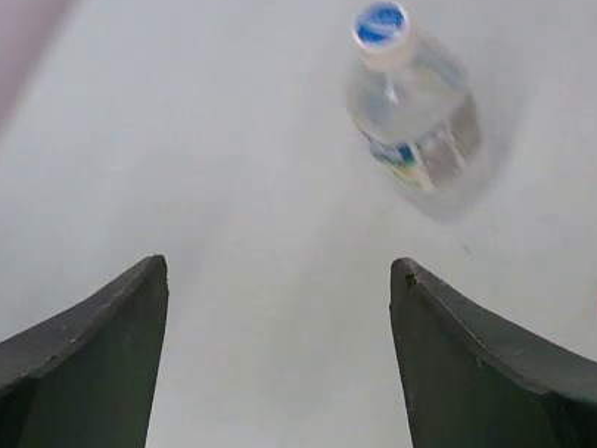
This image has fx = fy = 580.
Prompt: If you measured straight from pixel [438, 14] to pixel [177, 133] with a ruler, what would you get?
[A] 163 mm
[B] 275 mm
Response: B

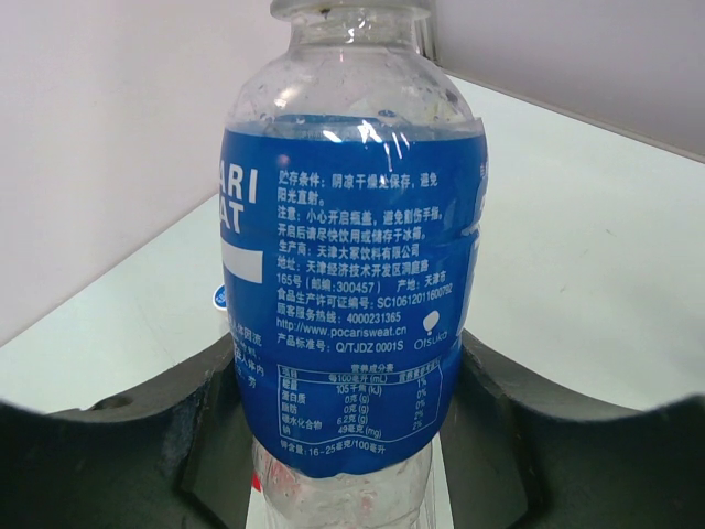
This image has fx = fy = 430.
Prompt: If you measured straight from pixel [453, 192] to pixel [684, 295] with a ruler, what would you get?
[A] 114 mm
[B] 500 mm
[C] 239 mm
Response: B

